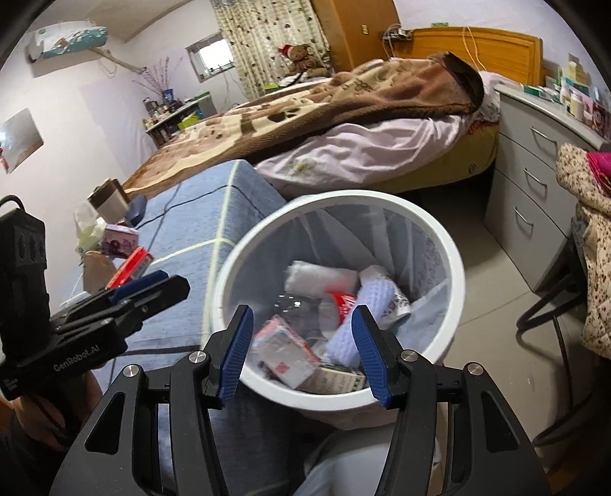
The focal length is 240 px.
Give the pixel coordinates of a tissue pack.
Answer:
[90,229]

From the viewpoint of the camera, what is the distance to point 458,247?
2.416 feet

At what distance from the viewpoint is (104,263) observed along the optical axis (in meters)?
0.32

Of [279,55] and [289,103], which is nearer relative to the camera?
[289,103]

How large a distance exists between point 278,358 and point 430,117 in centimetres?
71.3

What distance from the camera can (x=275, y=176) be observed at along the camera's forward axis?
1.897 feet

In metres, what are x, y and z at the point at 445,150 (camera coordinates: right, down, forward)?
(0.408, -0.288, 0.519)

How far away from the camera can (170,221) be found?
40.2cm

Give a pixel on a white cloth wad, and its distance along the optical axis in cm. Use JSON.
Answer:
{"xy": [321, 277], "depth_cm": 30.1}

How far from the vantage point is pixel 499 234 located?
2.150ft

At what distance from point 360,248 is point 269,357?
0.20 meters

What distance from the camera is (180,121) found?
6.924ft

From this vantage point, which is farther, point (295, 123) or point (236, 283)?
point (295, 123)

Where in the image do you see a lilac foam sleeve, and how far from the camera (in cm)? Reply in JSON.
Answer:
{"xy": [377, 296], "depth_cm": 26.1}

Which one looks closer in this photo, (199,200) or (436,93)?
(199,200)

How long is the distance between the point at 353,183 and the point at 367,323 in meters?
0.54

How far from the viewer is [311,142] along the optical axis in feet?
1.93

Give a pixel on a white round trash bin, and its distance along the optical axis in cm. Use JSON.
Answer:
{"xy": [455, 267], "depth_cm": 16.7}

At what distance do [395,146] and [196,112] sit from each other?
2316mm

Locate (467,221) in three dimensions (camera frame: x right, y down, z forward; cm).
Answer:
(70.3, -13.2, 79.2)

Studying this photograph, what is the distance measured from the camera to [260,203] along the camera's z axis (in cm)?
48.5
